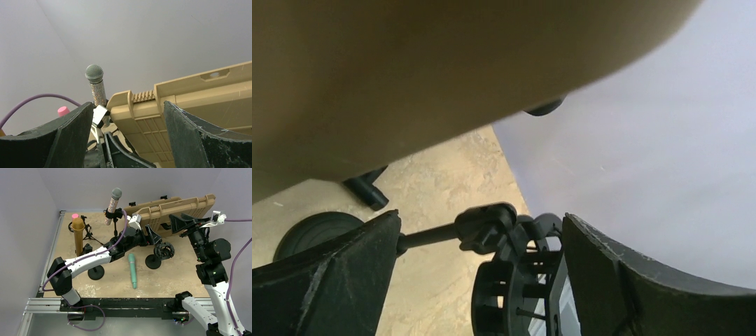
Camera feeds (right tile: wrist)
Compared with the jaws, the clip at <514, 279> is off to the right.
